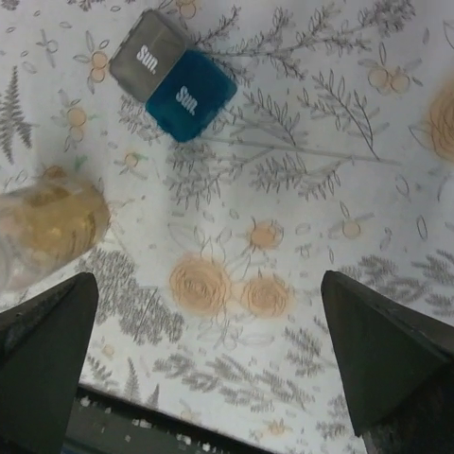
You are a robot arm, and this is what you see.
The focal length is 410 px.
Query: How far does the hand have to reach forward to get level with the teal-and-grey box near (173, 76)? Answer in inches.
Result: Still 4.1 inches.
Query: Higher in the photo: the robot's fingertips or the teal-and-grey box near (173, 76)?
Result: In the photo, the teal-and-grey box near (173, 76) appears higher than the robot's fingertips.
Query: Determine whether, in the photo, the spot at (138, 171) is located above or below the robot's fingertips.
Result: The spot at (138, 171) appears above the robot's fingertips in the photo.
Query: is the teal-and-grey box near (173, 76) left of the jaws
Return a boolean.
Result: True
